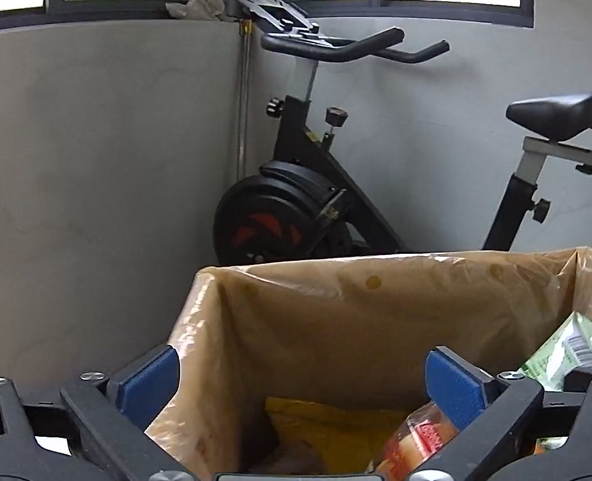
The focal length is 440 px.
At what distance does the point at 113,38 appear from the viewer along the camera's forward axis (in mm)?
966

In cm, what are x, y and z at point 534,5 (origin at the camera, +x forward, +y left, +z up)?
(89.2, -60.3, 60.1)

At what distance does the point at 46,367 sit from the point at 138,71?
81.6 cm

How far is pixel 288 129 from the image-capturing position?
1099 millimetres

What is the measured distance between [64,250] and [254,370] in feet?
2.832

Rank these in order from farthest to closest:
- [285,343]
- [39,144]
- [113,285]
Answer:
[113,285], [39,144], [285,343]

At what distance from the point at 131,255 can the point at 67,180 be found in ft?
0.999

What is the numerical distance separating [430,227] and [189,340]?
1143mm

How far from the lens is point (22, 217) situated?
2.855 ft

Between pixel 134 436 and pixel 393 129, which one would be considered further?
pixel 393 129

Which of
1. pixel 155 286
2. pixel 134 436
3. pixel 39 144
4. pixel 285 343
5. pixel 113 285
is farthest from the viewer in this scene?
pixel 155 286

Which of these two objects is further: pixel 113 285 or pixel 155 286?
pixel 155 286

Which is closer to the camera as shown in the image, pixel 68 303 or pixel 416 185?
pixel 68 303

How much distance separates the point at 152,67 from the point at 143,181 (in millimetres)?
317

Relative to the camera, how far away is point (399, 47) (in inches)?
44.44

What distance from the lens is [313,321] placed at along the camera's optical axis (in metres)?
0.303

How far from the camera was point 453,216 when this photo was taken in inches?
47.63

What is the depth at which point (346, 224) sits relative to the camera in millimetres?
1119

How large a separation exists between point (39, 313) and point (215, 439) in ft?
3.177

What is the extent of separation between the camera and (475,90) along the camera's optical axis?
1058 mm

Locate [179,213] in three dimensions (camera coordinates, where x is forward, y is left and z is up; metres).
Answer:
(1.314, 0.353, 0.083)

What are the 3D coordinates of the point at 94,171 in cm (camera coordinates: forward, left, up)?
(102.3, 50.4, 17.4)

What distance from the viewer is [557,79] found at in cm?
92.3
